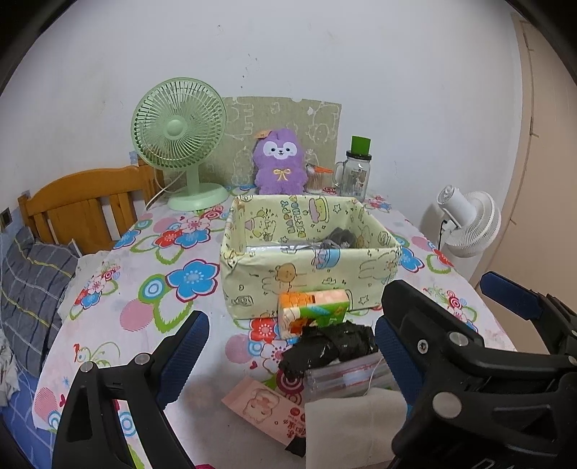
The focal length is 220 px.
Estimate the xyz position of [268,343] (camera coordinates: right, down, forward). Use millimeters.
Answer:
(-25, 102, 232)

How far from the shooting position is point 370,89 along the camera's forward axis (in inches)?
20.95

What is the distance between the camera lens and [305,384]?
19.3 cm

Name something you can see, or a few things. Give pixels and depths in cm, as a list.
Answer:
- tissue pack (313,310): 21.4 cm
- tabletop (152,285): 28.6 cm
- box (310,274): 22.0 cm

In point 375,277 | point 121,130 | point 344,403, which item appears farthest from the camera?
point 121,130

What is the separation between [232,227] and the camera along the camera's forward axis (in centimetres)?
25.5

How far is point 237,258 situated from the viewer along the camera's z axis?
7.69 inches

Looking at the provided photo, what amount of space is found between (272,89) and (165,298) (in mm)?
604

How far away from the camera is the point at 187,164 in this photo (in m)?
0.43

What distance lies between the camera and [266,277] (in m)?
0.21

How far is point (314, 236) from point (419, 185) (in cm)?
64.8

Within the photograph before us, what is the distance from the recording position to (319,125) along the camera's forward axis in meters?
0.60

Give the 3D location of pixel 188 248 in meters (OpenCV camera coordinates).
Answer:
(-0.185, -0.006, 0.371)

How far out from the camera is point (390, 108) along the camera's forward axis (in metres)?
0.57

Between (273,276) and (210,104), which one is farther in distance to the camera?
(210,104)

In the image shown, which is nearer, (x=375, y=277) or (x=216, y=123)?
(x=375, y=277)

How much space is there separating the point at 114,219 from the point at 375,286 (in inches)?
33.74

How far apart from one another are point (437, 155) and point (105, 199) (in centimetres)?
127.7
